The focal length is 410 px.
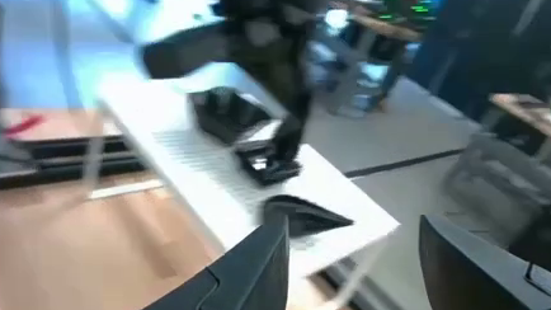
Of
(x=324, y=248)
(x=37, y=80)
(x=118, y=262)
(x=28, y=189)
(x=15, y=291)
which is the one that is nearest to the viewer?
(x=324, y=248)

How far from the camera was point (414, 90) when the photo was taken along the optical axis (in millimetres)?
5044

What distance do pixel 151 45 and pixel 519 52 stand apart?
4.50 m

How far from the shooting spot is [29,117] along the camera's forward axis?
671 millimetres

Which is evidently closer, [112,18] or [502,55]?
[112,18]

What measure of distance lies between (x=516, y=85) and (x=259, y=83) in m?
4.40

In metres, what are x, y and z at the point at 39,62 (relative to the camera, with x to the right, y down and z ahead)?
(-1.354, -0.533, 2.575)

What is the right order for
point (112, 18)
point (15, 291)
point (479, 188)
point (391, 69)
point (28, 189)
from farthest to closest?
point (391, 69)
point (112, 18)
point (479, 188)
point (28, 189)
point (15, 291)

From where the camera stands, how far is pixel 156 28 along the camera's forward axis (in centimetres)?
369.8

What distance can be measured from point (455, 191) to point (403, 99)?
6.349ft

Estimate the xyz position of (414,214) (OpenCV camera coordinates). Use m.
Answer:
(0.917, 0.387, 2.621)

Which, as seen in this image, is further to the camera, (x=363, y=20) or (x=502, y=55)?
(x=502, y=55)

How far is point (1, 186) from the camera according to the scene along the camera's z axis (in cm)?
54.6

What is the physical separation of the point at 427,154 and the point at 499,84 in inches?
50.99

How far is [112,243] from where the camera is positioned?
532 mm

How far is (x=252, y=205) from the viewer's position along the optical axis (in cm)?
43.4

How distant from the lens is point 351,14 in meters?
3.43

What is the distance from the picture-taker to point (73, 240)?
0.52 meters

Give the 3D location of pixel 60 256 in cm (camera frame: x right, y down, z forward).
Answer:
(-24.2, 11.5, 49.5)

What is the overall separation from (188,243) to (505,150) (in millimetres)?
2842

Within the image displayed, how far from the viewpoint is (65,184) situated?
59.1cm

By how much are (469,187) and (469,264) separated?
11.802 ft
